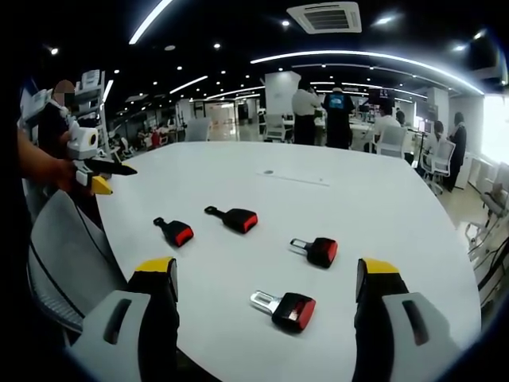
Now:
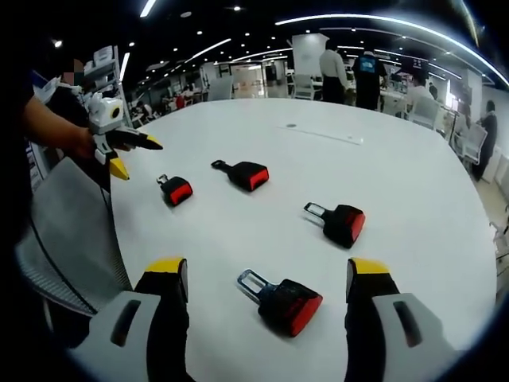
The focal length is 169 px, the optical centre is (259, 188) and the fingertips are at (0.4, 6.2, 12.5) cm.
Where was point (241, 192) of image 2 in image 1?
[235, 233]
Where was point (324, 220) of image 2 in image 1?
[306, 250]
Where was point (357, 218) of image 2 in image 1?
[331, 246]
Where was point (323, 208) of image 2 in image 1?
[304, 242]
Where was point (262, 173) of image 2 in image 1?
[252, 218]
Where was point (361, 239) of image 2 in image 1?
[336, 261]
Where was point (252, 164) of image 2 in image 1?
[242, 210]
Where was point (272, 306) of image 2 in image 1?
[280, 312]
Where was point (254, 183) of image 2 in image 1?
[246, 226]
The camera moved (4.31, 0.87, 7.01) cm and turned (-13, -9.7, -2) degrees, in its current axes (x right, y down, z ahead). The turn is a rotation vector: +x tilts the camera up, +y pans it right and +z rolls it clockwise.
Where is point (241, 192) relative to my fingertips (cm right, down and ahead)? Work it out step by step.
Match in image 1: (235, 233)
Lens distortion: small
Corrected for the turn = (235, 233) rotated by (13, 9.7, 2) degrees = (263, 193)
Disparity in x = 263 - 241 = 22 px
Pixels from centre = 263 - 259 = 4 px
Depth = (focal length * move right - pixels from centre * move ahead) / disparity = (169 * 4.31 - 4 * 7.01) / 22 = (728.39 - 28.04) / 22 = 700.35 / 22 = 31.8 cm
Right of the camera = (x - centre x) * depth / focal length = (241 - 259) * 31.8 / 169 = -3.4 cm
Down from the camera = (y - centre y) * depth / focal length = (192 - 188) * 31.8 / 169 = 0.8 cm
Offset = (right, down, depth) - fingertips = (-3.4, 0.8, 31.8) - (0.4, 6.2, 12.5) = (-3.8, -5.4, 19.3) cm
Between the fingers? no
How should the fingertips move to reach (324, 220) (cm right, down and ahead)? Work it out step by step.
Match in image 1: (306, 250)
Lens distortion: small
Corrected for the turn = (306, 250) rotated by (13, 9.7, 2) degrees = (333, 214)
Disparity in x = 333 - 324 = 9 px, too small to triangulate
Depth ≈ 21.1 cm
Right of the camera ≈ 8.6 cm
Down from the camera ≈ 4.2 cm
Offset = (right, down, depth) - fingertips = (8.6, 4.2, 21.1) - (0.4, 6.2, 12.5) = (8.2, -2.0, 8.6) cm
Between the fingers? no
